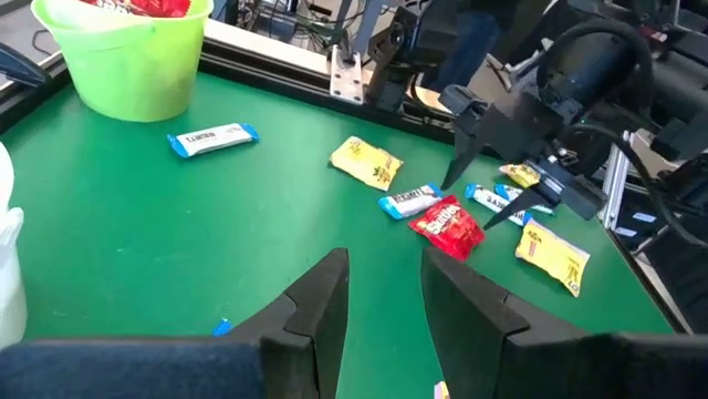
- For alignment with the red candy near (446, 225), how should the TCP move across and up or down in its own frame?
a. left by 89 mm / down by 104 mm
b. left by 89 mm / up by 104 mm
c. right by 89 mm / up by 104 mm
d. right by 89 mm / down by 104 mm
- d
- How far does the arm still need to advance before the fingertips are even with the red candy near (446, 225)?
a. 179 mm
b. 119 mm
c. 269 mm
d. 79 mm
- c
